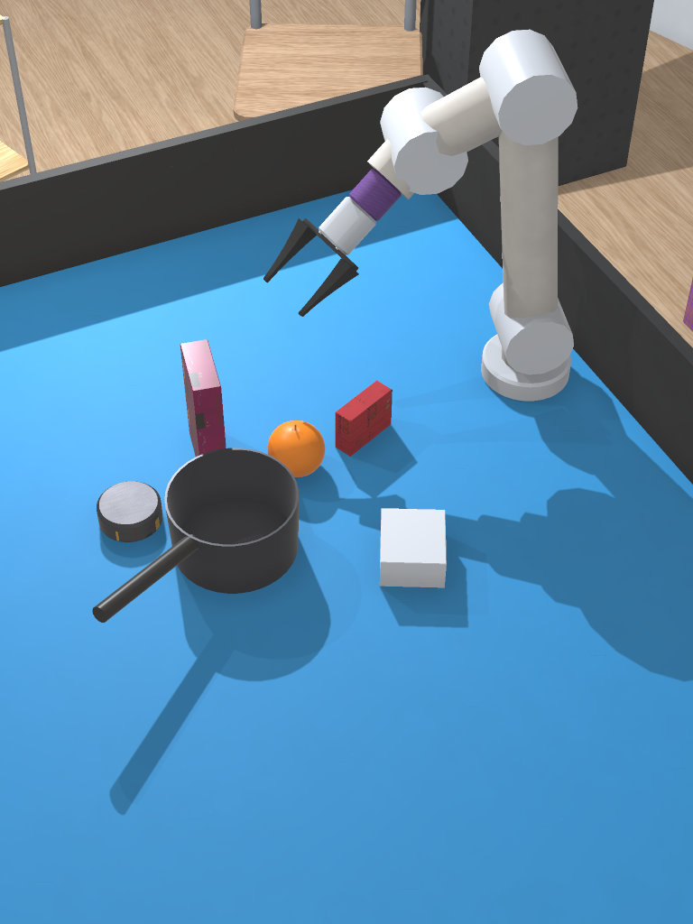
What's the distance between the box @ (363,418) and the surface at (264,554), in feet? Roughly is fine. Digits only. 1
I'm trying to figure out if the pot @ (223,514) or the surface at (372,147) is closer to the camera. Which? pot @ (223,514)
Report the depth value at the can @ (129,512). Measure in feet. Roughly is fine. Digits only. 6
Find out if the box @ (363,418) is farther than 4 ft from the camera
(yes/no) yes
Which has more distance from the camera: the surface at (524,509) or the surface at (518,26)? surface at (518,26)
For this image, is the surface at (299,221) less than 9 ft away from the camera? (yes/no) yes
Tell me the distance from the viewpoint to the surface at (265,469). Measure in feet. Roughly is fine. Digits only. 6
